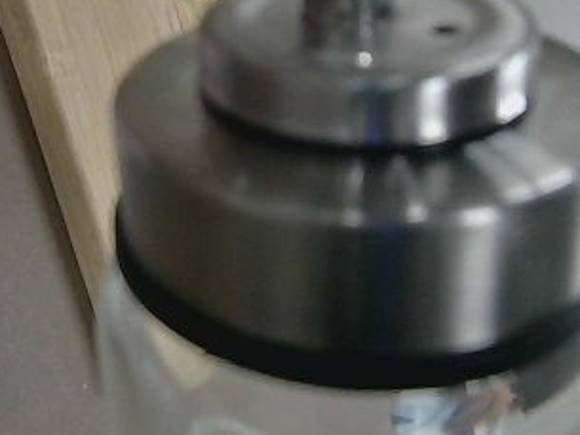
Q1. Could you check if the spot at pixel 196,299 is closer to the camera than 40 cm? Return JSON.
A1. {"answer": true}

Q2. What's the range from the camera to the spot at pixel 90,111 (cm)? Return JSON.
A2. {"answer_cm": 36.5}

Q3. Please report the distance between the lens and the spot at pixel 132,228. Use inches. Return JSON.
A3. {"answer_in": 9.7}

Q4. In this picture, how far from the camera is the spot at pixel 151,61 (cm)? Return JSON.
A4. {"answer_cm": 28.8}

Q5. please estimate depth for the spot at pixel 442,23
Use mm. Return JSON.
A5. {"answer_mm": 235}

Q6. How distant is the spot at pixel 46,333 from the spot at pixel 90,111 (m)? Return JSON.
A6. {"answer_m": 0.092}

